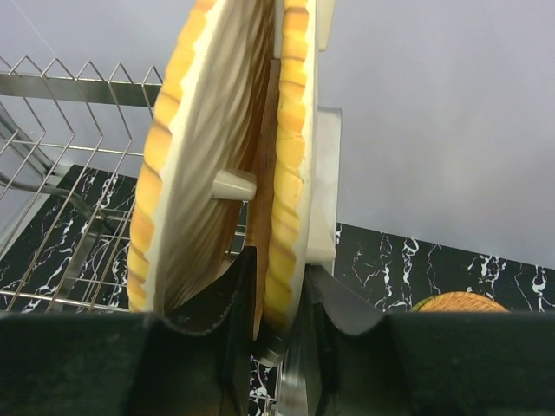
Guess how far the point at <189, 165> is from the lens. Roughly 8.1 centimetres from the viewpoint.
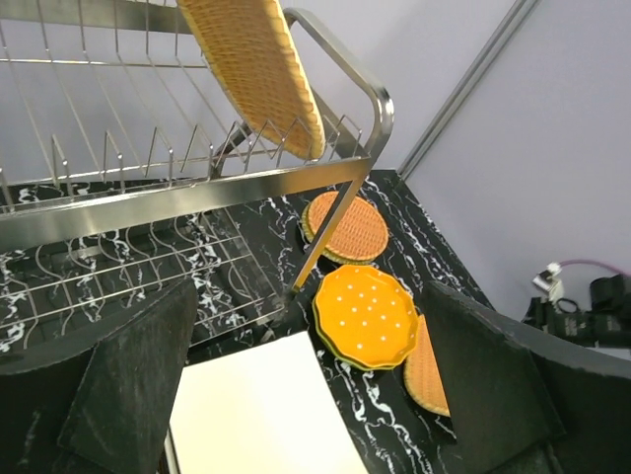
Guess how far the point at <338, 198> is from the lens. Roughly 41.6 centimetres from the viewpoint.
